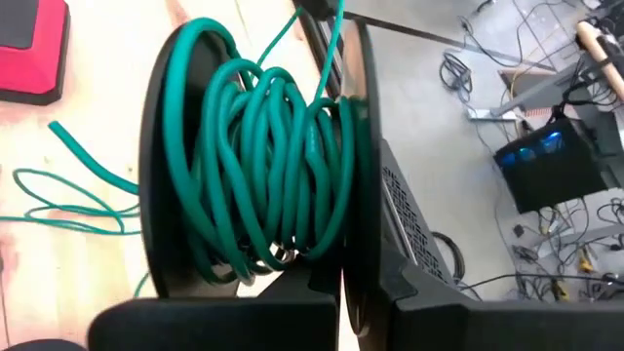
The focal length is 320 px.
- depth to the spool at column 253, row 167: 8.4 cm.
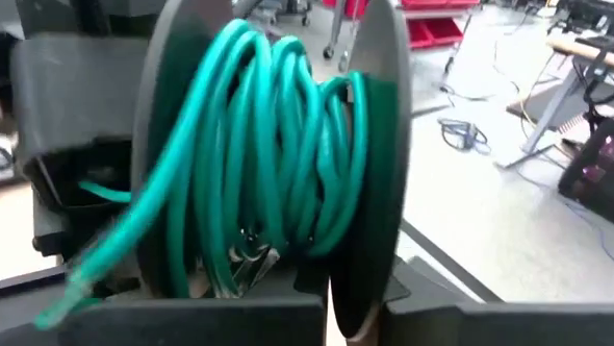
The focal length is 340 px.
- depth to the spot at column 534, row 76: 368.1 cm.
